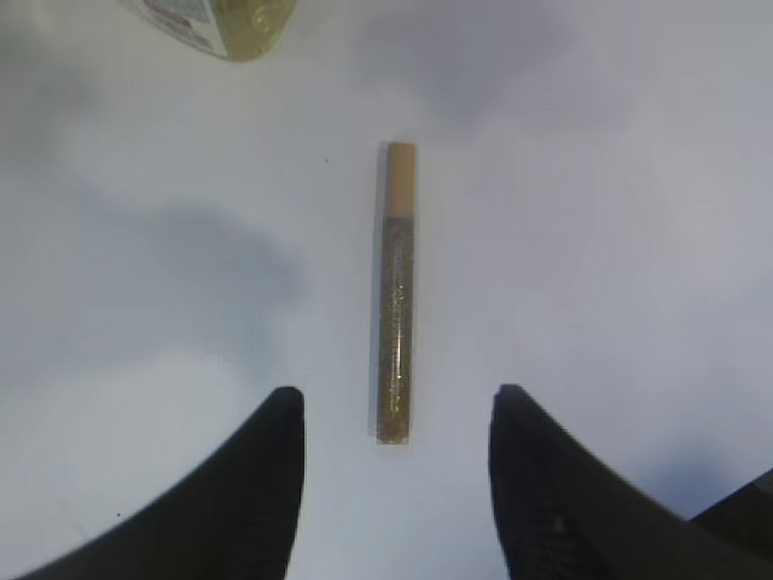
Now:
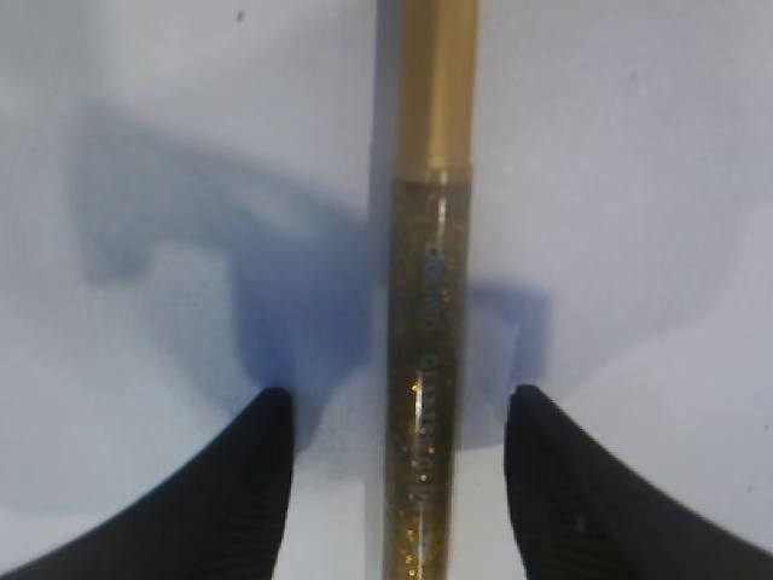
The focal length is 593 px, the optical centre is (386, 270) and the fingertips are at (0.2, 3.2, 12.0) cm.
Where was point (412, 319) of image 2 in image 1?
[390, 274]
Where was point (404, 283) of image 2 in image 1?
[387, 258]
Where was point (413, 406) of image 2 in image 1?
[391, 306]
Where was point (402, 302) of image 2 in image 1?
[386, 266]
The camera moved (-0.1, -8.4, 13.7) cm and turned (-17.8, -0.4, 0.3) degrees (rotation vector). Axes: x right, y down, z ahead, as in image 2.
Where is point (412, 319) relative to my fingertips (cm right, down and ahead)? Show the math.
In image 1: (390, 274)
Lens distortion: small
Corrected for the turn = (390, 274) rotated by (17.8, 0.4, -0.3) degrees = (394, 84)
Disparity in y = 84 − 319 = -235 px
Pixels from centre = 84 − 270 = -186 px
Depth = (focal length × move down − pixels from centre × move ahead) ÷ disparity = (593 × (-8.4) − (-186) × 13.7) ÷ (-235) = (-4981.2 − (-2548.2)) ÷ (-235) = -2433 ÷ (-235) = 10.4 cm
Right of the camera = (x − centre x) × depth ÷ focal length = (412 − 386) × 10.4 ÷ 593 = 0.5 cm
Down from the camera = (y − centre y) × depth ÷ focal length = (319 − 270) × 10.4 ÷ 593 = 0.9 cm
From the fingertips = (right, down, depth) − fingertips = (0.5, 0.9, 10.4) − (0.2, 3.2, 12.0) = (0.3, -2.3, -1.6) cm
Between the fingers? no
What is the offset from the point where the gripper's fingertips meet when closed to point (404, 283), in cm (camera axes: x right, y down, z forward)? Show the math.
In image 1: (387, 258)
Lens distortion: small
Corrected for the turn = (387, 258) rotated by (17.8, 0.4, -0.3) degrees = (391, 66)
Disparity in y = 66 − 283 = -217 px
Pixels from centre = 66 − 270 = -204 px
Depth = (focal length × move down − pixels from centre × move ahead) ÷ disparity = (593 × (-8.4) − (-204) × 13.7) ÷ (-217) = (-4981.2 − (-2794.8)) ÷ (-217) = -2186.4 ÷ (-217) = 10.1 cm
Right of the camera = (x − centre x) × depth ÷ focal length = (404 − 386) × 10.1 ÷ 593 = 0.3 cm
Down from the camera = (y − centre y) × depth ÷ focal length = (283 − 270) × 10.1 ÷ 593 = 0.2 cm
From the fingertips = (right, down, depth) − fingertips = (0.3, 0.2, 10.1) − (0.2, 3.2, 12.0) = (0.1, -3.0, -1.9) cm
Between the fingers? no
